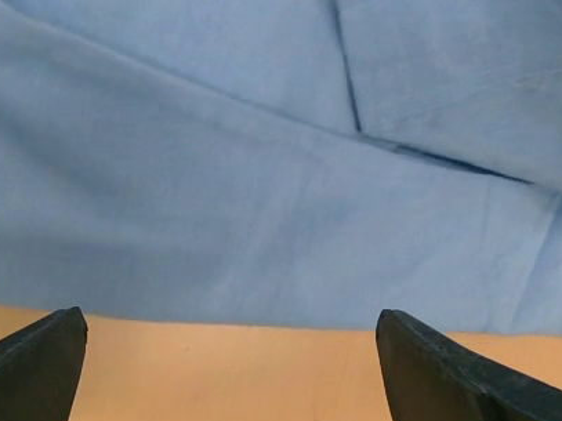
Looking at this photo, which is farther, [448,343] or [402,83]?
[402,83]

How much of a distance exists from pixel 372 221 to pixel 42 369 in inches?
6.50

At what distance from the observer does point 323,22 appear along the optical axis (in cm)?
22.0

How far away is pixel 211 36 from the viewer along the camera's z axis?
7.86 inches

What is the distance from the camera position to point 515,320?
30.9cm

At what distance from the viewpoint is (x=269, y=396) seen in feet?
0.819

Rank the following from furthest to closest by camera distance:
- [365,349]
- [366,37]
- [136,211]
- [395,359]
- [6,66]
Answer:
[365,349] → [366,37] → [136,211] → [6,66] → [395,359]

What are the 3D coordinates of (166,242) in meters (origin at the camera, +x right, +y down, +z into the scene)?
(-0.044, 0.012, 0.205)

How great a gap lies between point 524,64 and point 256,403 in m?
0.193

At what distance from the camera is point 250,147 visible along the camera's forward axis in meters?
0.213

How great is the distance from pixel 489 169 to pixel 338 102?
9.2 centimetres

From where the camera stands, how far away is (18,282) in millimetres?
179

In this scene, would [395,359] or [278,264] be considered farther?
[278,264]

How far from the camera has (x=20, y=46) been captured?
0.168m

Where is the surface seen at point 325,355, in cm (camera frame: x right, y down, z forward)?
(2.1, 7.1, 26.0)

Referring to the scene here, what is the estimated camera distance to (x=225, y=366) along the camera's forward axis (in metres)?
0.236

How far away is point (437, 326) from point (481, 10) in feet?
0.495

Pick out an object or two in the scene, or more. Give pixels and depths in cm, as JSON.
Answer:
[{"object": "hem", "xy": [220, 296], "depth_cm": 22.1}]
